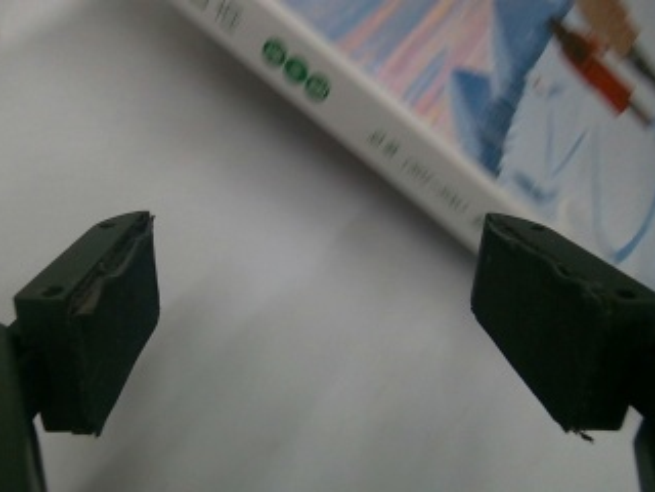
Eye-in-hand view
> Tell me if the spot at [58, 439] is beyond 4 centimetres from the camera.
yep
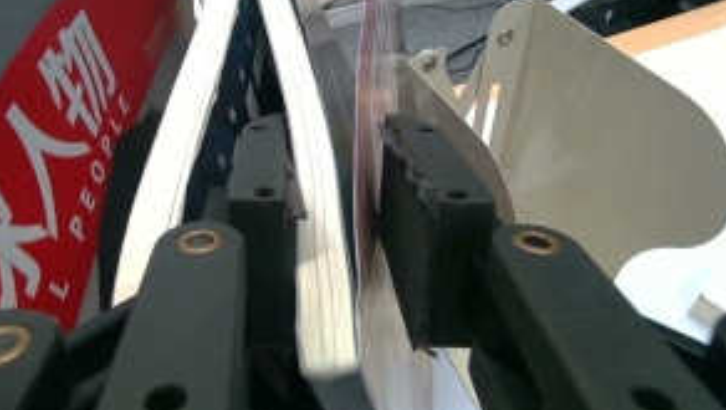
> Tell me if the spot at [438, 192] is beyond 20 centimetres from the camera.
nope
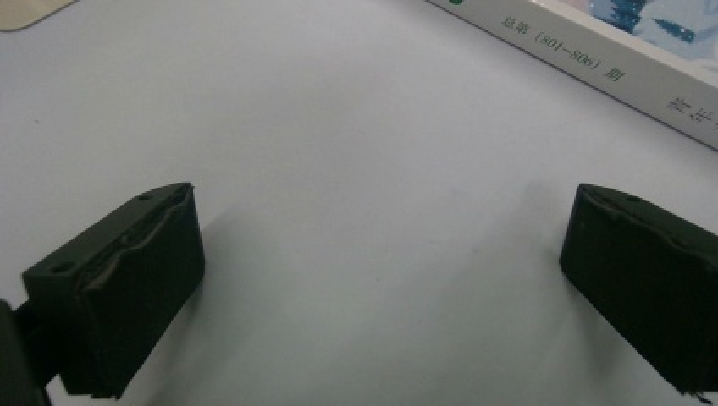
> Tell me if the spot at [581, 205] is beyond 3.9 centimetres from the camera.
yep
